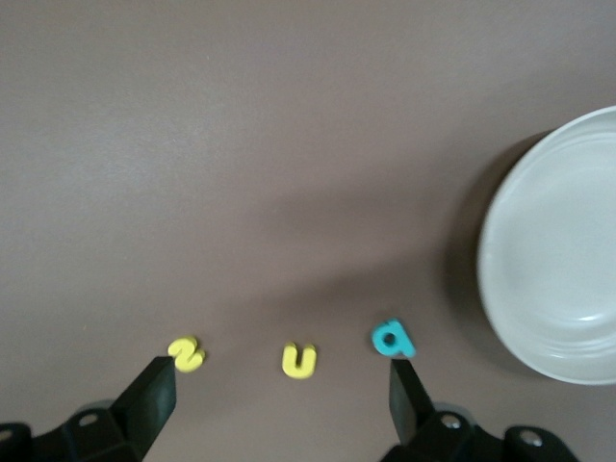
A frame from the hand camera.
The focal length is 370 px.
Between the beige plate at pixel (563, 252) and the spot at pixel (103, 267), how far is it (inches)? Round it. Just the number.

13

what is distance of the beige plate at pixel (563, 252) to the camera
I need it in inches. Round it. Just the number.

11

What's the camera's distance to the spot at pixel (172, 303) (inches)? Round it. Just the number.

11

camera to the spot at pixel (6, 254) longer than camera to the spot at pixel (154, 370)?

Yep

